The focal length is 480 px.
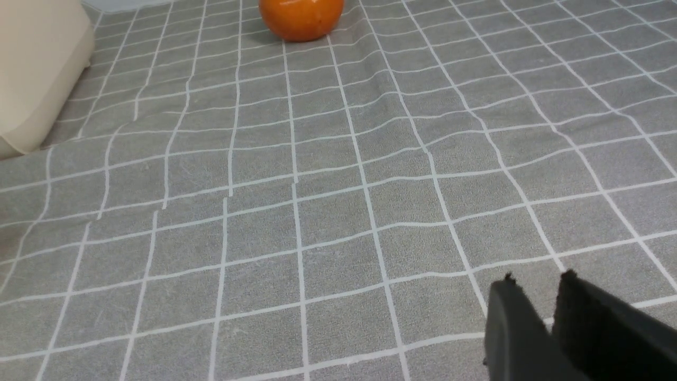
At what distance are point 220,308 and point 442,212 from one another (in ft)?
0.467

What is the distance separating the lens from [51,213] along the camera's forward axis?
0.353 m

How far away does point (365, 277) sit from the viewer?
0.268 meters

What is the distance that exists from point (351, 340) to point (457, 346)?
51 millimetres

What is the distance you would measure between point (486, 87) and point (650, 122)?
0.392 feet

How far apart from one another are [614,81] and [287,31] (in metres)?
0.302

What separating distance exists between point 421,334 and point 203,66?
0.385 meters

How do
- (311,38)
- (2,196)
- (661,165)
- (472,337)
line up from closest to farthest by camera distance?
1. (472,337)
2. (661,165)
3. (2,196)
4. (311,38)

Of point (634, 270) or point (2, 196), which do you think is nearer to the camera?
point (634, 270)

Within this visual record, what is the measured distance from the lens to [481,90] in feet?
1.274

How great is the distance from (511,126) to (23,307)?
340 mm

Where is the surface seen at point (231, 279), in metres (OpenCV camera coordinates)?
(-0.069, 0.047, 0.283)

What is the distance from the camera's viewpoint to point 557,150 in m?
0.318

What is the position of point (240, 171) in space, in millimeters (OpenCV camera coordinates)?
(-81, -21, 359)

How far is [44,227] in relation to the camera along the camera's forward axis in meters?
0.343

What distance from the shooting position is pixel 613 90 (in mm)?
358

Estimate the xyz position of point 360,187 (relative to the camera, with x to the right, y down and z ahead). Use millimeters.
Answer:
(8, -8, 324)

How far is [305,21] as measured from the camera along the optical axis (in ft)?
1.565

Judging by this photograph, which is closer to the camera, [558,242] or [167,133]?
[558,242]

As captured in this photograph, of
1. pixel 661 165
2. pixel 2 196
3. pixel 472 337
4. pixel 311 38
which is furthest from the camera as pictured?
pixel 311 38

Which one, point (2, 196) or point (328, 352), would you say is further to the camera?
point (2, 196)

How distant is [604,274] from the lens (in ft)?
0.802

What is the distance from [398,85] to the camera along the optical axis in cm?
41.4
